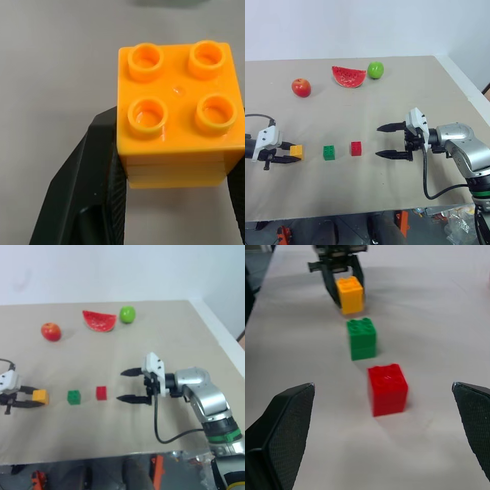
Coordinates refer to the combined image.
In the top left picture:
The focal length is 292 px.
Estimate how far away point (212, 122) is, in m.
0.067
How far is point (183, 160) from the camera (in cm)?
7.4
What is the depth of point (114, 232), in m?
0.064
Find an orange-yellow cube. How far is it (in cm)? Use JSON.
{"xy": [180, 109], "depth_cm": 7.4}
